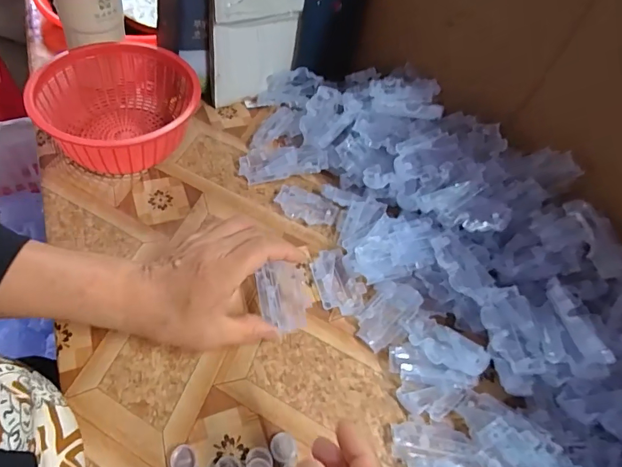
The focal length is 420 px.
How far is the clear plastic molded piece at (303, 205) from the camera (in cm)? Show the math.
Edge pixels: (275, 196), (336, 218)
True size ≈ 7.3 cm
Apparent size = √((336 − 275)² + (218 − 196)²) = 65 px
Distance from the camera = focal length × true size ÷ apparent size = 420 × 7.3 ÷ 65 = 47.2 cm
